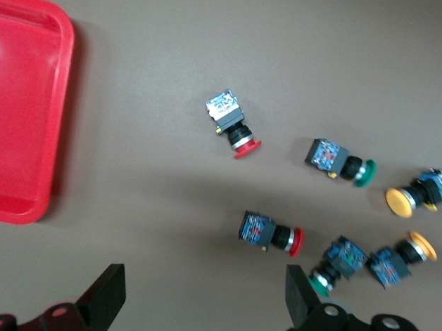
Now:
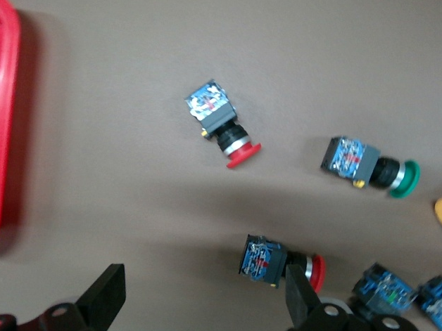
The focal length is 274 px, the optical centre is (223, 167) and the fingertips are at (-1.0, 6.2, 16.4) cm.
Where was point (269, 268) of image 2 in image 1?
[262, 236]
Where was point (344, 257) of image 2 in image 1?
[318, 230]
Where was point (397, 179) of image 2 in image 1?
[359, 173]
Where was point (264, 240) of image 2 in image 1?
[258, 215]
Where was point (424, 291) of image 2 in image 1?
[373, 256]
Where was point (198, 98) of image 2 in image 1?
[215, 103]
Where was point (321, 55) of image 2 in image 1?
[311, 74]
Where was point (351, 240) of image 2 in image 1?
[324, 217]
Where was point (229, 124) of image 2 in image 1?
[238, 125]
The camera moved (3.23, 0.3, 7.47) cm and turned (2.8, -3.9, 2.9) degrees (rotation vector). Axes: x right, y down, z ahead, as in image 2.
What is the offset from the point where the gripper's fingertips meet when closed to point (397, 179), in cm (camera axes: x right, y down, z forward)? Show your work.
Same point in image 1: (359, 173)
Lens distortion: small
With the camera's turn undone = (359, 173) rotated by (-2.8, 3.9, -2.9) degrees = (384, 179)
Disparity in x = 384 - 397 = -13 px
Pixels from centre = 384 - 223 = 161 px
Depth = (focal length × move right - pixels from centre × move ahead) / disparity = (274 × 3.23 - 161 × 7.47) / (-13) = (885.02 - 1202.67) / (-13) = -317.65 / (-13) = 24.4 cm
Right of the camera ≈ 15.7 cm
Down from the camera ≈ 1.1 cm
Offset = (right, down, depth) - fingertips = (15.7, 1.1, 24.4) - (-1.0, 6.2, 16.4) = (16.7, -5.1, 8.0) cm
If I closed now, would that point be between the fingertips? no
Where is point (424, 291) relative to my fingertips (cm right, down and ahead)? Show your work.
Same point in image 1: (373, 256)
Lens distortion: small
With the camera's turn undone = (373, 256) rotated by (-2.8, 3.9, -2.9) degrees = (406, 266)
Disparity in y = 266 - 291 = -25 px
Pixels from centre = 266 - 167 = 99 px
Depth = (focal length × move down - pixels from centre × move ahead) / disparity = (274 × 0.3 - 99 × 7.47) / (-25) = (82.2 - 739.53) / (-25) = -657.33 / (-25) = 26.3 cm
Right of the camera ≈ 19.5 cm
Down from the camera ≈ 12.0 cm
Offset = (right, down, depth) - fingertips = (19.5, 12.0, 26.3) - (-1.0, 6.2, 16.4) = (20.5, 5.8, 9.9) cm
If I closed now, would that point be between the fingertips? no
